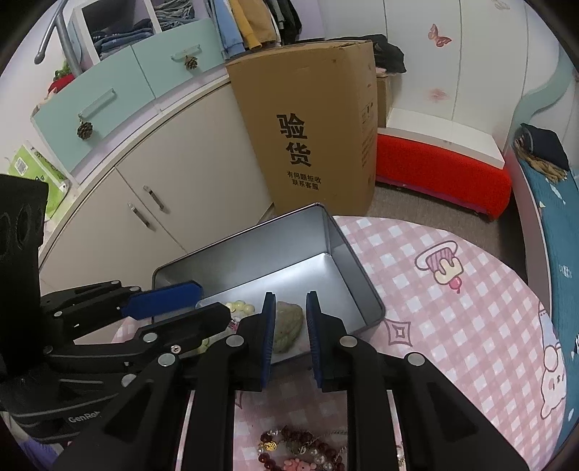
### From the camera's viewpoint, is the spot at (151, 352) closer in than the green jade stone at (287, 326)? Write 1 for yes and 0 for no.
1

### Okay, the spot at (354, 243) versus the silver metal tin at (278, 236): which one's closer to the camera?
the silver metal tin at (278, 236)

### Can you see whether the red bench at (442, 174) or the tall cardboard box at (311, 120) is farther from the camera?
the red bench

